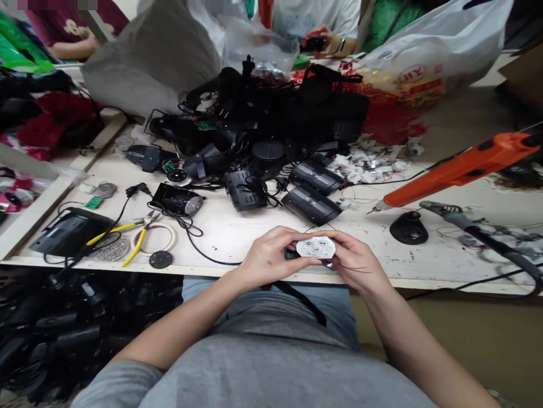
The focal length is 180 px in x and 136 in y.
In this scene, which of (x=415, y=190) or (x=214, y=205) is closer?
(x=415, y=190)

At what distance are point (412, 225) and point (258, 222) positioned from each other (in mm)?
332

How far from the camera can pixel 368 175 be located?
18.28 inches

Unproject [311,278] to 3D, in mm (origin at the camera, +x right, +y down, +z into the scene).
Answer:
(76, 190, 351)

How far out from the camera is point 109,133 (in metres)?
0.492

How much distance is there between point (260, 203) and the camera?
1.215 feet

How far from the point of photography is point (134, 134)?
1.649ft

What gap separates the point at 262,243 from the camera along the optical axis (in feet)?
0.864

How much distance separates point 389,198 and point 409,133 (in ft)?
1.400

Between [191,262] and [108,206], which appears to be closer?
[191,262]

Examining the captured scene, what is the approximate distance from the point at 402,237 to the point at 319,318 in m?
0.277

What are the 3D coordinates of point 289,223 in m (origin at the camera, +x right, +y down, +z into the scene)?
(0.038, 0.060, 0.411)

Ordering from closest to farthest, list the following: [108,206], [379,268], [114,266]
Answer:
1. [379,268]
2. [114,266]
3. [108,206]

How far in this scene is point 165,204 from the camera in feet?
1.331

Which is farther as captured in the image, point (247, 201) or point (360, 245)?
point (247, 201)

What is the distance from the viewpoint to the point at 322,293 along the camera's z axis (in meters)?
0.454

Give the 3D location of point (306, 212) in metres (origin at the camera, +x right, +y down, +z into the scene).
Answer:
(0.067, 0.023, 0.365)

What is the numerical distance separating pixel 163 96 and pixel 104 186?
356mm

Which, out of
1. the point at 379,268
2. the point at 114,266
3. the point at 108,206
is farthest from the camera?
the point at 108,206

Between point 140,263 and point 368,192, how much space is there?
55.0 cm

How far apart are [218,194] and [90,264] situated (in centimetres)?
33.2

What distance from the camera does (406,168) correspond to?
485mm

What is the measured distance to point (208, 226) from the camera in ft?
1.262
